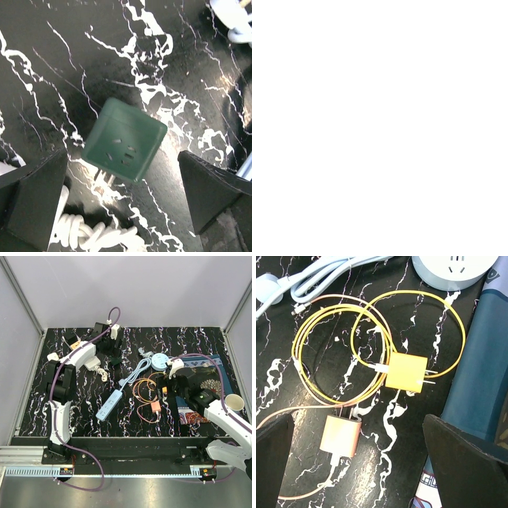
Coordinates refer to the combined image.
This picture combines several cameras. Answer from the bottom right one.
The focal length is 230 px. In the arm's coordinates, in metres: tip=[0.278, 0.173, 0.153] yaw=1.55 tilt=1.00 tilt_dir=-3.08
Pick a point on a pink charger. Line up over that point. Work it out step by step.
Pink charger: at (340, 436)
Where the gripper would land: (373, 418)
Gap right in the picture: about -0.039 m
Gap up in the picture: about -0.022 m
Picture right, in the arm's axes = (cos(yaw), sin(yaw)) = (cos(1.55), sin(1.55)) = (0.021, 1.000)
Picture up, in the arm's axes = (-sin(yaw), cos(yaw)) = (-1.000, 0.021)
Move = gap right * picture right + gap up * picture up = -0.039 * (0.021, 1.000) + (-0.022) * (-1.000, 0.021) = (0.021, -0.039) m
New position = tip + move = (0.278, 0.173) + (0.021, -0.039) = (0.299, 0.134) m
Length of the move = sqrt(0.021^2 + (-0.039)^2) = 0.044 m
Lined up already (within 0.02 m)? 0.044 >= 0.02, so no
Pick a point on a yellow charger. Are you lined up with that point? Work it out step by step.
Yellow charger: at (406, 371)
Where the gripper would land: (373, 418)
Gap right in the picture: about 0.040 m
Gap up in the picture: about 0.052 m
Picture right, in the arm's axes = (cos(yaw), sin(yaw)) = (cos(1.55), sin(1.55)) = (0.021, 1.000)
Picture up, in the arm's axes = (-sin(yaw), cos(yaw)) = (-1.000, 0.021)
Move = gap right * picture right + gap up * picture up = 0.040 * (0.021, 1.000) + 0.052 * (-1.000, 0.021) = (-0.051, 0.041) m
New position = tip + move = (0.278, 0.173) + (-0.051, 0.041) = (0.227, 0.214) m
Length of the move = sqrt((-0.051)^2 + 0.041^2) = 0.065 m
Lined up (within 0.02 m)? 0.065 >= 0.02, so no
